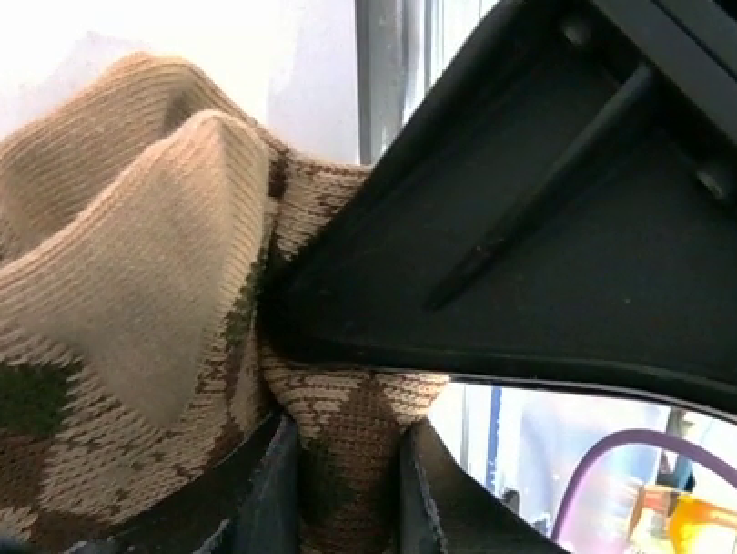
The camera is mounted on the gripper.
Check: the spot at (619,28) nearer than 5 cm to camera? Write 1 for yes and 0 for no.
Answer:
0
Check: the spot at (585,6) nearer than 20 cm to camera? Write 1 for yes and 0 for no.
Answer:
1
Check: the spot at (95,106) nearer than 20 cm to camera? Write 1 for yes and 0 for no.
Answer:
1
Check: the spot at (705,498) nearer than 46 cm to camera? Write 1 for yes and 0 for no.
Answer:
0
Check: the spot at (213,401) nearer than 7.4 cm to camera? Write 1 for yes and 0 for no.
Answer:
0
